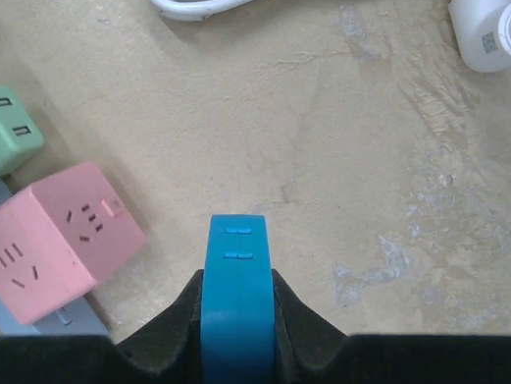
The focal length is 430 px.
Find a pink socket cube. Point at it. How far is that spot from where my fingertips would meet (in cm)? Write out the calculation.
Where the fingertips would meet: pixel (238, 272), depth ≈ 14.8 cm
Pink socket cube: pixel (61, 235), depth ≈ 20.6 cm
Ahead = object depth - fingertip depth = 20.6 - 14.8 = 5.8 cm
Right of the fingertips ≈ -8.7 cm
Down from the fingertips ≈ -0.7 cm
Straight-line distance = √(ahead² + right² + down²) = √(5.8² + (-8.7)² + (-0.7)²) = 10.5 cm
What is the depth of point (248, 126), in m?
0.274
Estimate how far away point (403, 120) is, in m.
0.280
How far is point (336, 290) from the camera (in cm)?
29.3
